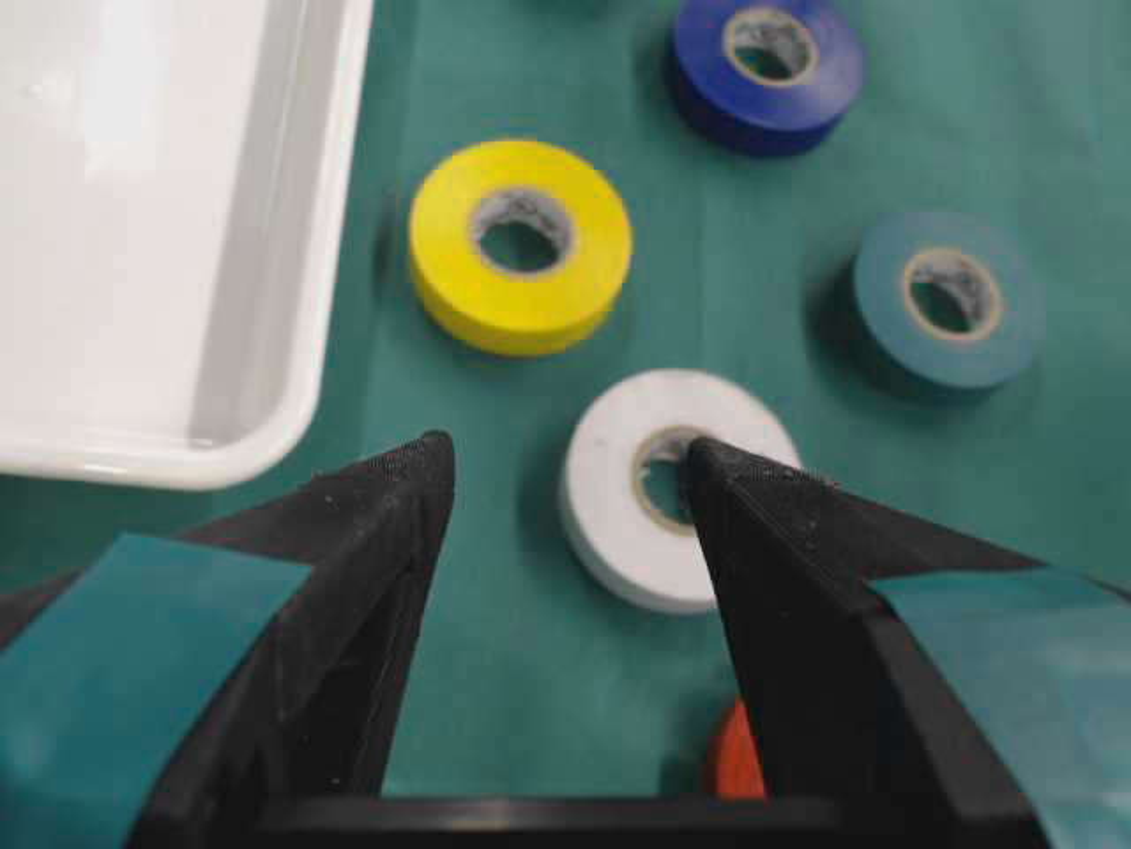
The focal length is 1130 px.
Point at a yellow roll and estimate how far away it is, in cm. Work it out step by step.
Position in the image: (444, 266)
Edges: (410, 248), (631, 248)
Size in pixels = 631 - 410 = 221 px
True size ~ 6.7 cm
Distance = focal length * true size / size in pixels = 1130 * 6.7 / 221 = 34.3 cm
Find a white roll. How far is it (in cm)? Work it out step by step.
Position in the image: (610, 513)
Edges: (603, 586), (727, 380)
Size in pixels = sqrt((727 - 603)**2 + (586 - 380)**2) = 240 px
True size ~ 7.2 cm
Distance = focal length * true size / size in pixels = 1130 * 7.2 / 240 = 33.9 cm
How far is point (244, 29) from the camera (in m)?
0.374
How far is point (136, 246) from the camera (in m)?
0.336
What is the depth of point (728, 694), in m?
0.315
